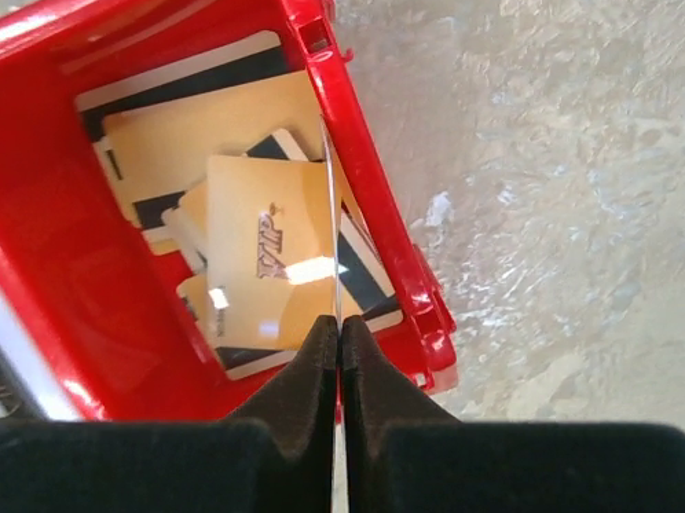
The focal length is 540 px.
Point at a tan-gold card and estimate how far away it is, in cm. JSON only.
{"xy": [270, 228], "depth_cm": 22.1}
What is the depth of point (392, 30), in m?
0.210
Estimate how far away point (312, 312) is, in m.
0.236
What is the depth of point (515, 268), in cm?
24.3
